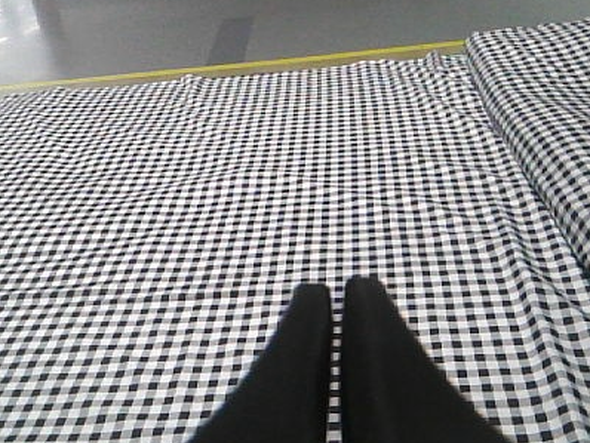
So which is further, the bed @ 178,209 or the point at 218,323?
bed @ 178,209
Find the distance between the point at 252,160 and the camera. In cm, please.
118.7
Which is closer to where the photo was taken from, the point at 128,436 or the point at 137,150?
point at 128,436
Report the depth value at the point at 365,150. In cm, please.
116.2
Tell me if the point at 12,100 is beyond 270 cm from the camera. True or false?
False
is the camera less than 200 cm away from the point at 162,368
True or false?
True
